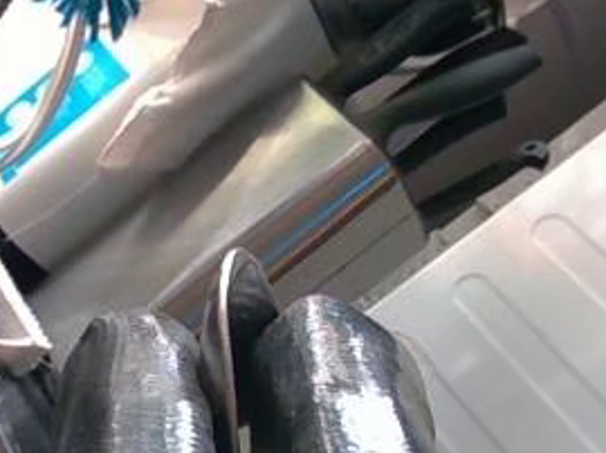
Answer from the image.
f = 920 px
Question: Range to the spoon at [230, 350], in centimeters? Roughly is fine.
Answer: Approximately 9 cm

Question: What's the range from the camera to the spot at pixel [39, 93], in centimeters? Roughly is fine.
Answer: Approximately 56 cm

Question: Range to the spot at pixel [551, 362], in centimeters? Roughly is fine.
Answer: Approximately 71 cm

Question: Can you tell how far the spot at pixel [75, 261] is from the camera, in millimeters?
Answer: Approximately 524 mm

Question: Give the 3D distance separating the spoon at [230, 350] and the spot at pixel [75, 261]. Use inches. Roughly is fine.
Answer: Approximately 18 in

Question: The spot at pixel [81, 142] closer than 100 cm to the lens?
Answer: Yes

